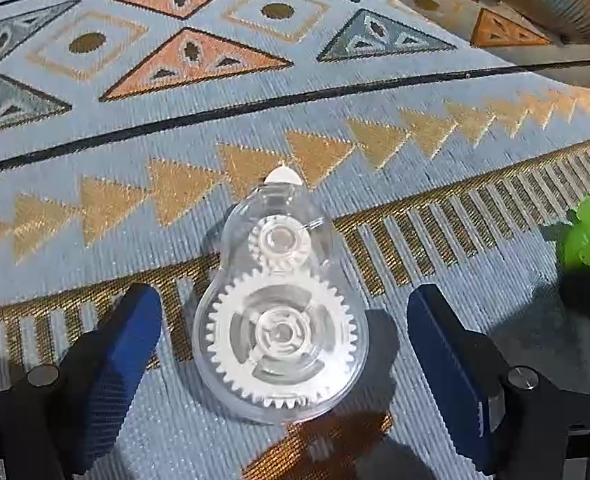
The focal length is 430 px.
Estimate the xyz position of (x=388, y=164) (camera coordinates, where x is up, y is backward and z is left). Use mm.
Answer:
(29, -165, -37)

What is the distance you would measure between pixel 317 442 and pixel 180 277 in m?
0.07

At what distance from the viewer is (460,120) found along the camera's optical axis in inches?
7.25

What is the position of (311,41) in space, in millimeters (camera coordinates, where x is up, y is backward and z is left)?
(96, -194, -9)

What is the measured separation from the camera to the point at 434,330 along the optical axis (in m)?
0.10

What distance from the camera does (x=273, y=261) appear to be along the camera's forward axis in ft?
0.37

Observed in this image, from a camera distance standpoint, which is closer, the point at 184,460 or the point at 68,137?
the point at 184,460

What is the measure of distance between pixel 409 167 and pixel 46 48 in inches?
7.00

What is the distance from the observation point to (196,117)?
0.531 feet

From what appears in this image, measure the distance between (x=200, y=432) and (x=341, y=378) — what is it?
0.04 metres

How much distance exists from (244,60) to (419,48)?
95mm

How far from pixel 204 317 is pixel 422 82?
0.15 m

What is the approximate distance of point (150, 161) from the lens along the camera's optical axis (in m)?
0.15

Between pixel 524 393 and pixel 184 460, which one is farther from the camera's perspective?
pixel 184 460

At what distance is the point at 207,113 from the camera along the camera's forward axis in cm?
16.3

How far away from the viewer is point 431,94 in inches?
7.45

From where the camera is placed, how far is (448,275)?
0.15 m

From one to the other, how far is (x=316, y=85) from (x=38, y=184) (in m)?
0.12

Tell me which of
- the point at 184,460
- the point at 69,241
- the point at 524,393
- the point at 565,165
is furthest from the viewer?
the point at 565,165

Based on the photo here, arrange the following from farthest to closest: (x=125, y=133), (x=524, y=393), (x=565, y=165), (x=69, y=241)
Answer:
(x=565, y=165), (x=125, y=133), (x=69, y=241), (x=524, y=393)

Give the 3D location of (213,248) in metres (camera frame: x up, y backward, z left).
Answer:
(-0.003, -0.138, 0.026)

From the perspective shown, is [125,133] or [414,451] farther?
[125,133]

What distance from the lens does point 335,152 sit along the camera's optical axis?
6.44 inches
